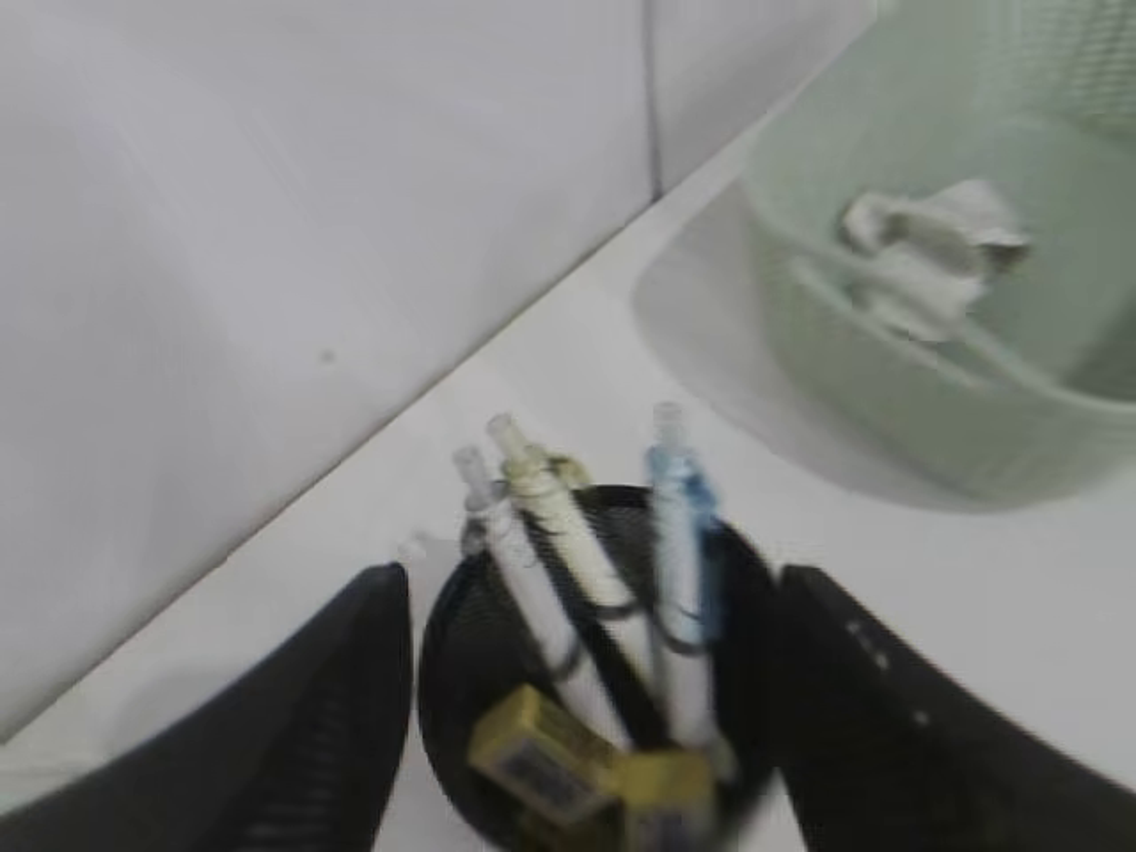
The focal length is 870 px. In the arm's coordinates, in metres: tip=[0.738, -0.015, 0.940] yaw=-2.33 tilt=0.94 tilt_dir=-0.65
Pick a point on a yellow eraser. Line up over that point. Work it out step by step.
Yellow eraser: pixel (529, 746)
Where the gripper would land: (636, 746)
Error right in the picture ≈ -0.021 m
Error up in the picture ≈ -0.002 m
Picture right, in the arm's axes = (cos(yaw), sin(yaw)) = (cos(-2.33), sin(-2.33)) = (-0.688, -0.725)
Picture up, in the arm's axes = (-sin(yaw), cos(yaw)) = (0.725, -0.688)
Move = error right * picture right + error up * picture up = -0.021 * (-0.688, -0.725) + (-0.002) * (0.725, -0.688) = (0.013, 0.017) m
Target = tip + move = (0.738, -0.015) + (0.013, 0.017) = (0.751, 0.002) m
Length of the move = sqrt(0.013^2 + 0.017^2) = 0.021 m
Already lined up (within 0.02 m)? 0.021 >= 0.02, so no
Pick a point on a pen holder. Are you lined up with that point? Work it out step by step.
Pen holder: pixel (480, 648)
Where the gripper would land: (636, 746)
Error right in the picture ≈ -0.034 m
Error up in the picture ≈ 0.019 m
Picture right, in the arm's axes = (cos(yaw), sin(yaw)) = (cos(-2.33), sin(-2.33)) = (-0.688, -0.725)
Picture up, in the arm's axes = (-sin(yaw), cos(yaw)) = (0.725, -0.688)
Move = error right * picture right + error up * picture up = -0.034 * (-0.688, -0.725) + 0.019 * (0.725, -0.688) = (0.037, 0.012) m
Target = tip + move = (0.738, -0.015) + (0.037, 0.012) = (0.775, -0.003) m
Length of the move = sqrt(0.037^2 + 0.012^2) = 0.039 m
Lined up (within 0.02 m)? 0.039 >= 0.02, so no
